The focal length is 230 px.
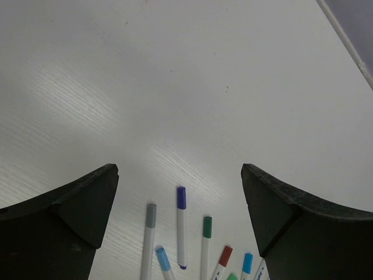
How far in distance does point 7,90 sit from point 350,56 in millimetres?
614

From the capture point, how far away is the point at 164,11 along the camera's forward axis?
1.011ft

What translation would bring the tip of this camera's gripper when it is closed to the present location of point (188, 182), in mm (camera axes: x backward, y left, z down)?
(-186, -6, 41)

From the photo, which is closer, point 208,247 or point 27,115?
point 27,115

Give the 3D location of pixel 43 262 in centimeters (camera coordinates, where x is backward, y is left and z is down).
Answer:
(-7.6, 4.8, 4.0)

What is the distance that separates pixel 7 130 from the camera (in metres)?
0.24

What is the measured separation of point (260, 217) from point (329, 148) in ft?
1.44

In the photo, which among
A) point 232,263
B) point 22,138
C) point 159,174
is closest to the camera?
point 22,138

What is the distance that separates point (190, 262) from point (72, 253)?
0.954 ft

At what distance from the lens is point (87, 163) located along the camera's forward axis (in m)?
0.28

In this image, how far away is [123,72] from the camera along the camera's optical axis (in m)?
0.29

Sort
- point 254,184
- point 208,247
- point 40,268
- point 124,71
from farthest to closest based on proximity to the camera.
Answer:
point 208,247
point 124,71
point 254,184
point 40,268

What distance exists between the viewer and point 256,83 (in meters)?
0.38

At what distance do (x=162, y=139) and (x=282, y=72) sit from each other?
0.830 ft

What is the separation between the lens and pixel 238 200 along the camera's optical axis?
0.38m

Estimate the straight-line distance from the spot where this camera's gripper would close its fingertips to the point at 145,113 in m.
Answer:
0.17

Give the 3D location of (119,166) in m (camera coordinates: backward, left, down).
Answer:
(-0.293, 0.088, 0.030)

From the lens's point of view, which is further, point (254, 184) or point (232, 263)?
point (232, 263)

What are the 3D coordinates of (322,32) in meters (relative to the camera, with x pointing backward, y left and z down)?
(-0.444, -0.264, -0.218)

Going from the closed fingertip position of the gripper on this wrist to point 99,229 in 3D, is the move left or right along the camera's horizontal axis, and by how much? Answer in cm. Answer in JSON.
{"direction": "left", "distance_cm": 4.2}

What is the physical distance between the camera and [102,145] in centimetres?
28.3

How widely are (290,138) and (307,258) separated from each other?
384 millimetres

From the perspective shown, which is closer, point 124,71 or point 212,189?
point 124,71

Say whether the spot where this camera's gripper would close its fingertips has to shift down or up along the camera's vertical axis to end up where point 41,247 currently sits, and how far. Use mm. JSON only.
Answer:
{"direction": "down", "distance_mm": 18}

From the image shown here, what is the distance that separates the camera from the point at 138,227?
0.31m

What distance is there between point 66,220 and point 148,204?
22.9cm

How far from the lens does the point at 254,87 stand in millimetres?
379
